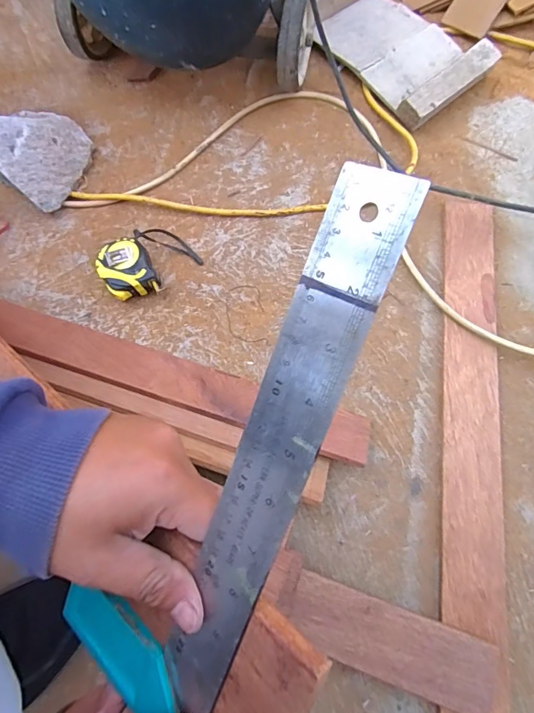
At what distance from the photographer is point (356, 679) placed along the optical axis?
0.486m

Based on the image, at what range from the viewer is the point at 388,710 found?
0.482 m

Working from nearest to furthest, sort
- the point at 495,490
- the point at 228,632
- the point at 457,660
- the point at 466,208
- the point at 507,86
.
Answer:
1. the point at 228,632
2. the point at 457,660
3. the point at 495,490
4. the point at 466,208
5. the point at 507,86

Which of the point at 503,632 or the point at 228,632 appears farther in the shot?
the point at 503,632

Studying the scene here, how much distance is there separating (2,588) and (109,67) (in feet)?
2.518

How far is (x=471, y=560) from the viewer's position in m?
0.499

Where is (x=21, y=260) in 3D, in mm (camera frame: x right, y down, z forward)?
(-352, -144, 621)

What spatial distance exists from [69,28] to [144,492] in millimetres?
727

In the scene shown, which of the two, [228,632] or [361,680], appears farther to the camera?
[361,680]

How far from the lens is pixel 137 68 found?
2.286ft

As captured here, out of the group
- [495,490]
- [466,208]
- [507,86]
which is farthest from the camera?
[507,86]

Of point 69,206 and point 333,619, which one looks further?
point 69,206

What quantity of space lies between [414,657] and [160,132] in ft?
2.468

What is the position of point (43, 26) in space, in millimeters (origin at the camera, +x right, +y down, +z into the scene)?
(-406, -603, 734)

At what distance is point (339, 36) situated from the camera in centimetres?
68.4

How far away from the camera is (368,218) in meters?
0.168

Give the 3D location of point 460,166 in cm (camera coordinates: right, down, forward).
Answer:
(29.6, -29.7, 64.8)

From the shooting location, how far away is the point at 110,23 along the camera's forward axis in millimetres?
541

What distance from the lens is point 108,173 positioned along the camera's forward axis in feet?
2.150

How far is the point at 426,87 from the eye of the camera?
24.62 inches

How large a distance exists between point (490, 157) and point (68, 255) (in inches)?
25.69

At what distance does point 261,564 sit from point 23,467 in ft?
0.382

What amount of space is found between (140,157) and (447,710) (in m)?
0.776
